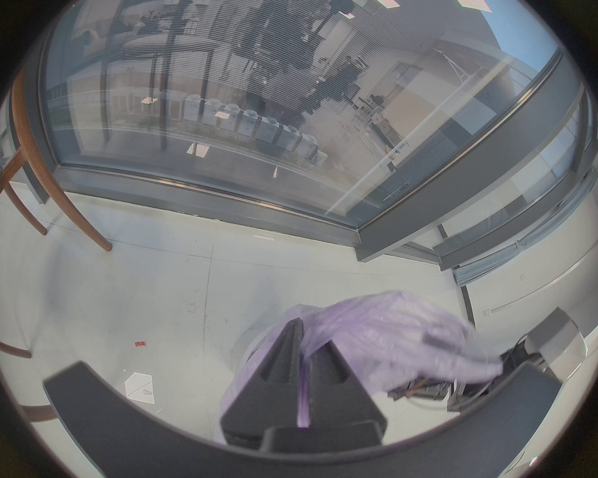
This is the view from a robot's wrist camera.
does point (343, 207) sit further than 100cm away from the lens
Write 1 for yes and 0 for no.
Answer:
0
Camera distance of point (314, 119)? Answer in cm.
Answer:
34cm.
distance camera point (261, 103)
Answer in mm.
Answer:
298mm.
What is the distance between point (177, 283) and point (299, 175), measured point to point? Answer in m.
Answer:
0.49m.
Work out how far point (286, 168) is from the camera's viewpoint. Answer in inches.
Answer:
19in.
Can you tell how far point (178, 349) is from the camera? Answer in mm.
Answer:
303mm.
